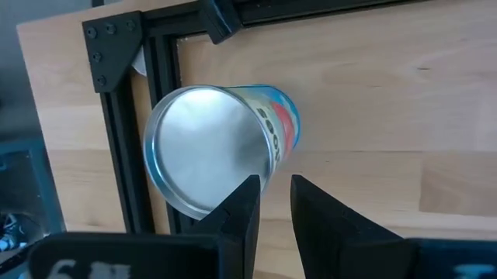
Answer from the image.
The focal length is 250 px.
horizontal and vertical fingertip correction for the silver-topped can - 1in to the left, 1in up.
Image vertical correction to aim the jaws at the black frame rail - Up.
the black frame rail offset from the gripper tips along pointing direction - 5in.
sideways alignment to the black frame rail - 4in to the left.
